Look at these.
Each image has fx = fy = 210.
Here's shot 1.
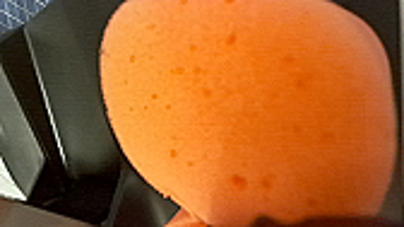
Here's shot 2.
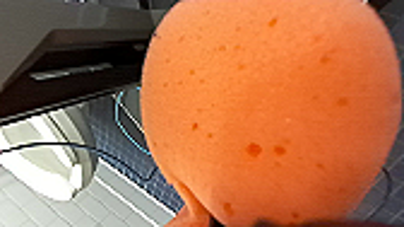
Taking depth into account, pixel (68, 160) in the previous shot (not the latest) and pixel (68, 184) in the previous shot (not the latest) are 42 millimetres apart.
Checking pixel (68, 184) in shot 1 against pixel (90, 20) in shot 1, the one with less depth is pixel (90, 20) in shot 1.
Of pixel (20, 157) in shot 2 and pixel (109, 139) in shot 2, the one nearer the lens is pixel (20, 157) in shot 2.
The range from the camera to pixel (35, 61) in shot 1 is 316 millimetres.
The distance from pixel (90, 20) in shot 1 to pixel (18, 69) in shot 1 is 175 millimetres.
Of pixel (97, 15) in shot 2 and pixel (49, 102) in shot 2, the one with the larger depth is pixel (97, 15) in shot 2.
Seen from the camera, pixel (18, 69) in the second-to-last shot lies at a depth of 307 millimetres.
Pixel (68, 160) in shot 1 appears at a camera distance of 336 millimetres.
